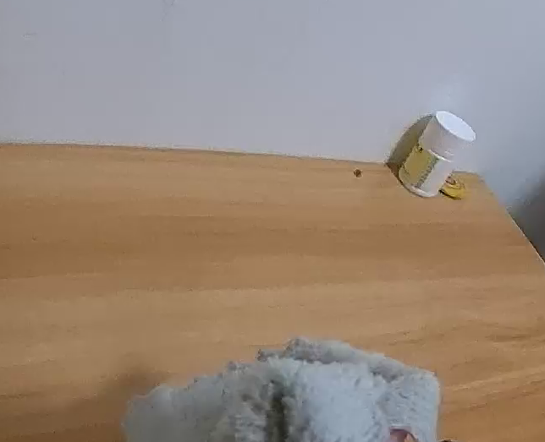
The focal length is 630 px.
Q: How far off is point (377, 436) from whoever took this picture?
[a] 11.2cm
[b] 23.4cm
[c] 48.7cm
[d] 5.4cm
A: a
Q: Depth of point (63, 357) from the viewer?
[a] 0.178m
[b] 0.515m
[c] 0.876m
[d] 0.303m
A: d
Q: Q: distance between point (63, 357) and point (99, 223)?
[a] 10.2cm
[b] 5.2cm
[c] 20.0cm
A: a
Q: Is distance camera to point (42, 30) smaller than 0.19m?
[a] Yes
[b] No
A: b
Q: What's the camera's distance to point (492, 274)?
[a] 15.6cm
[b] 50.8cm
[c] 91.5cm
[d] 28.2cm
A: b
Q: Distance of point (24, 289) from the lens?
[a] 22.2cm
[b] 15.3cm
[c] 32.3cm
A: c
